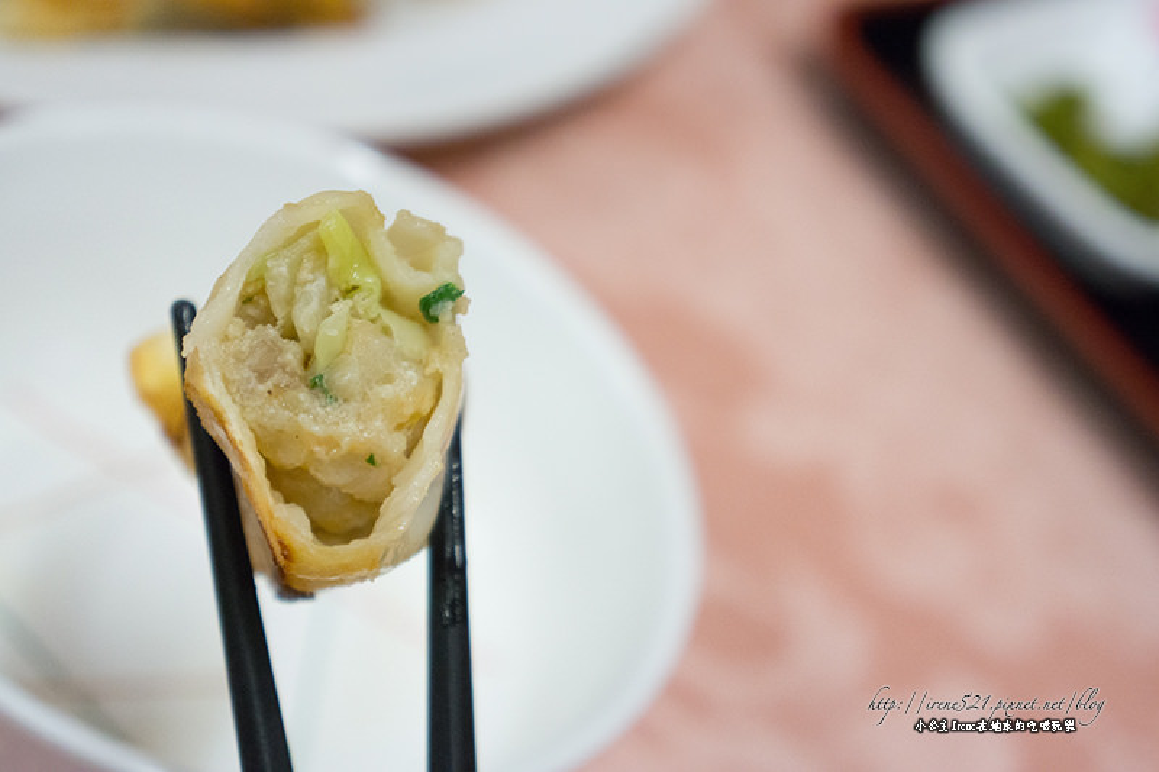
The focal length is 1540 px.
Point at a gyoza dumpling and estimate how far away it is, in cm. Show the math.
Position in the image: (332, 386)
Edge pixels: (323, 585), (341, 191)
Size in pixels = sqrt((341 - 323)**2 + (585 - 191)**2) = 394 px
Physical size ~ 4.0 cm
Distance from the camera = focal length * physical size / size in pixels = 1540 * 4.0 / 394 = 15.6 cm
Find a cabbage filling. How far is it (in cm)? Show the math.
Position in the image: (333, 370)
Edge pixels: (331, 540), (336, 213)
Size in pixels = sqrt((336 - 331)**2 + (540 - 213)**2) = 327 px
Physical size ~ 3.3 cm
Distance from the camera = focal length * physical size / size in pixels = 1540 * 3.3 / 327 = 15.5 cm
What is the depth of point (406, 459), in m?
0.159
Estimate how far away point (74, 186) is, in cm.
21.5
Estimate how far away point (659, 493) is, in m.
0.220
